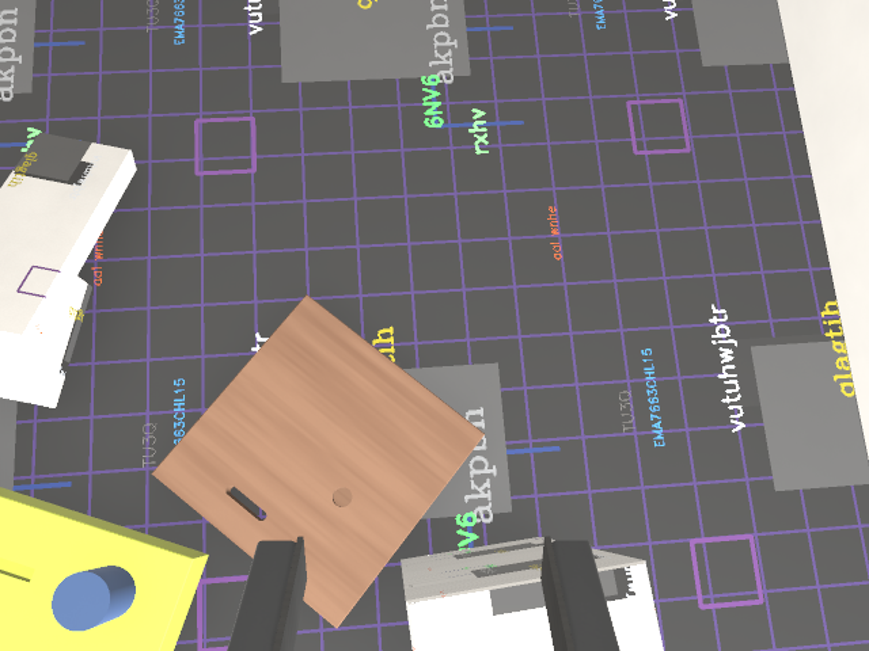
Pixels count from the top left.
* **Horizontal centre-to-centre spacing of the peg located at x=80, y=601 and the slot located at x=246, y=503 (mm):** 67
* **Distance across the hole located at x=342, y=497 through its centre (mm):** 10
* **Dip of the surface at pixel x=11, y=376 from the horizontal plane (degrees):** 0
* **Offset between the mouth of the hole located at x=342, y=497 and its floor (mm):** 7
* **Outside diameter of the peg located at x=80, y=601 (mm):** 23
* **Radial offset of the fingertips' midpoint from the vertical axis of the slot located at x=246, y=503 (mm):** 77
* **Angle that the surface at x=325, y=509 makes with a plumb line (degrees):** 89
